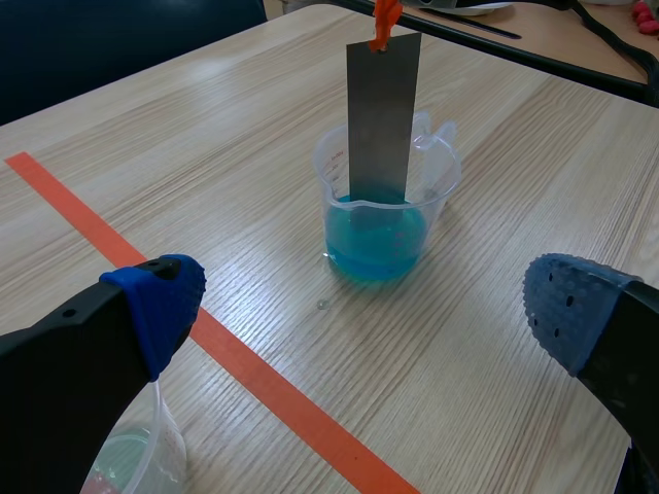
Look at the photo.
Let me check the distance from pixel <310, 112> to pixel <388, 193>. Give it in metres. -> Around 0.221 metres
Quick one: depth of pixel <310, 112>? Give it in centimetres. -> Around 45.3 centimetres
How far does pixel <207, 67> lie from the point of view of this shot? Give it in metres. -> Around 0.518 metres
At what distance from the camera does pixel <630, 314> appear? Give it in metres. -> Around 0.081 metres
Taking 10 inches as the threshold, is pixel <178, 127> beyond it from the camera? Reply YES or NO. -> YES
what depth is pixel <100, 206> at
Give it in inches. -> Around 13.7 inches
